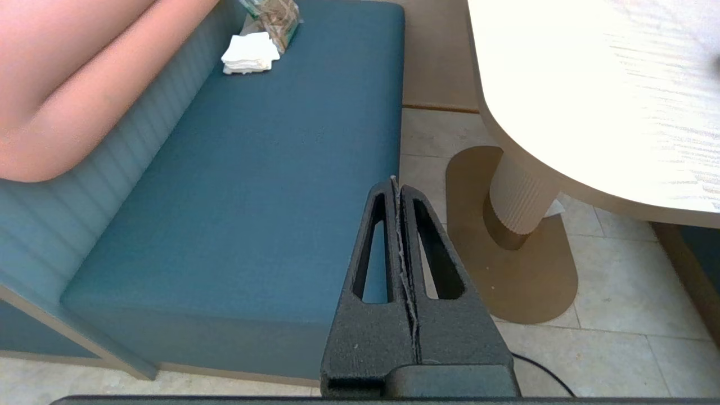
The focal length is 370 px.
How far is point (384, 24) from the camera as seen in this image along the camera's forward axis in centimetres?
112.3

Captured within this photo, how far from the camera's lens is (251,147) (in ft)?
2.502

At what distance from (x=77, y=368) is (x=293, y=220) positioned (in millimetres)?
728

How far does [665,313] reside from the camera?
103.0 centimetres

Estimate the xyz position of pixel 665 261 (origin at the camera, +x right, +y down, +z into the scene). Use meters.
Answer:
(0.944, 0.171, 1.134)

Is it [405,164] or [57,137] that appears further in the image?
[405,164]

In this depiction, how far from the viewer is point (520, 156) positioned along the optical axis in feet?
1.209

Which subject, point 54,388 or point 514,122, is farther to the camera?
point 54,388

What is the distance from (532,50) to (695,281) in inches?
39.20

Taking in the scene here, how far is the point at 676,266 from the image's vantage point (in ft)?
3.615

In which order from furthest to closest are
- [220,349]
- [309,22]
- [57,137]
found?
[309,22]
[220,349]
[57,137]

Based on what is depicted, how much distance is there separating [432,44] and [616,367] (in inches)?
46.97

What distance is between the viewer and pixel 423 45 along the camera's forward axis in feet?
4.637

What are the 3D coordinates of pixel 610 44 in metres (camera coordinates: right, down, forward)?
(0.345, -0.223, 0.506)

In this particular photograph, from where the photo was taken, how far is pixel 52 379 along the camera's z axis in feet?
2.869

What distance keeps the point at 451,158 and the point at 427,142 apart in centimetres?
12.7

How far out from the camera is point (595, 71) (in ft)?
1.496

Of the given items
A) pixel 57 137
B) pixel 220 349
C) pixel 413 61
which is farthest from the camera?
pixel 413 61

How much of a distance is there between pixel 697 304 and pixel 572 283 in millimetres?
322

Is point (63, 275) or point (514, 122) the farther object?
point (63, 275)

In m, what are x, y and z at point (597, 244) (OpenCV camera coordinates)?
(0.758, 0.124, 1.172)

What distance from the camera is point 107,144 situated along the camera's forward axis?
636 mm

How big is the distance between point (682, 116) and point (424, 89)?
122.7cm
